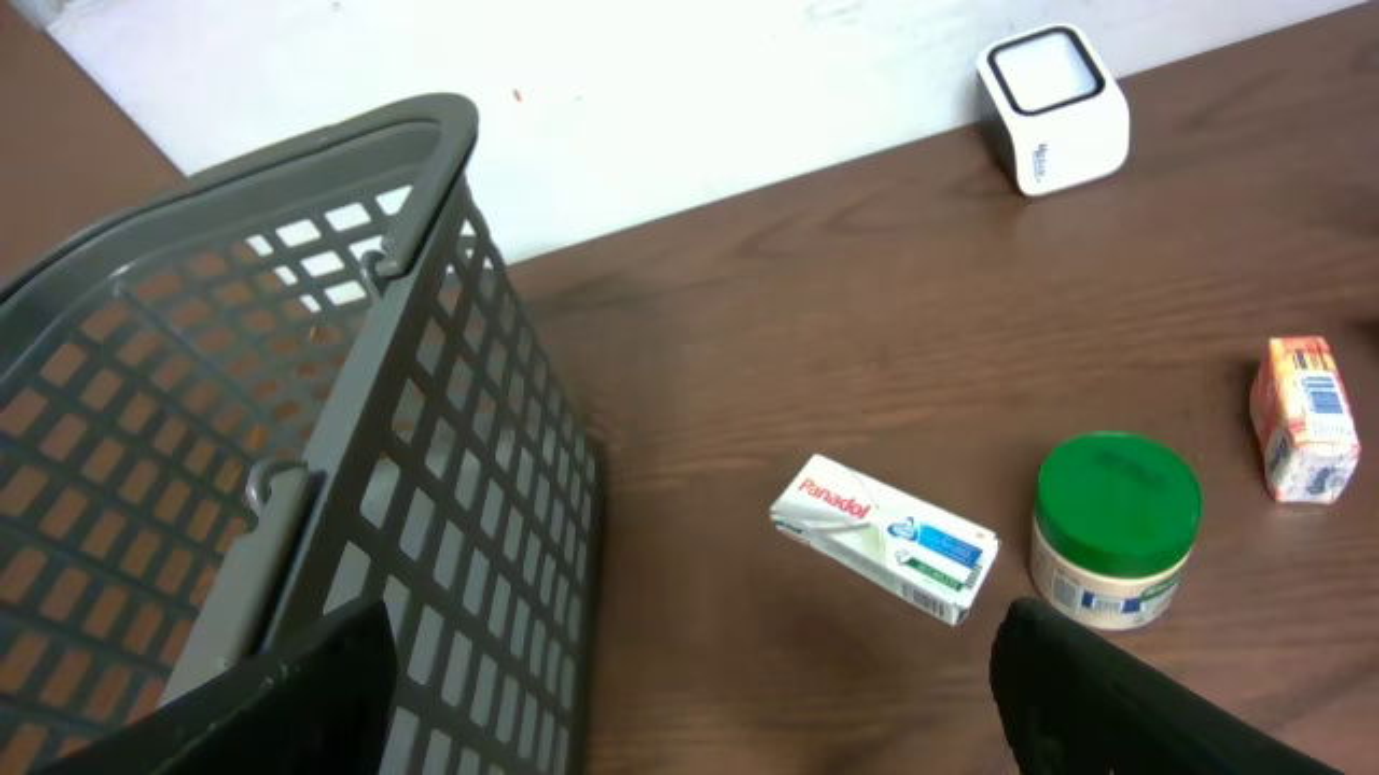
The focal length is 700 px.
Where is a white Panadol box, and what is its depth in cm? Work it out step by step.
Pixel: (893, 537)
Edges: (789, 487), (982, 583)
Span in the image = sqrt((982 - 789)**2 + (583 - 487)**2) = 216 px
True span ~ 12.1 cm
Distance = focal length * true span / span in the image = 700 * 12.1 / 216 = 39.2 cm
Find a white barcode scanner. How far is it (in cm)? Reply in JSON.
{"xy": [1056, 110], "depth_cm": 53.9}
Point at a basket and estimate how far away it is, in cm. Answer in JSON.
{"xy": [188, 336], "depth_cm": 43.2}
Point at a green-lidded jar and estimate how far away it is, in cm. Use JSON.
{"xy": [1117, 506], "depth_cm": 30.6}
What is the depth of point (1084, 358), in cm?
46.2
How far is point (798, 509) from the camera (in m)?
0.419
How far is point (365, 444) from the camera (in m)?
0.210
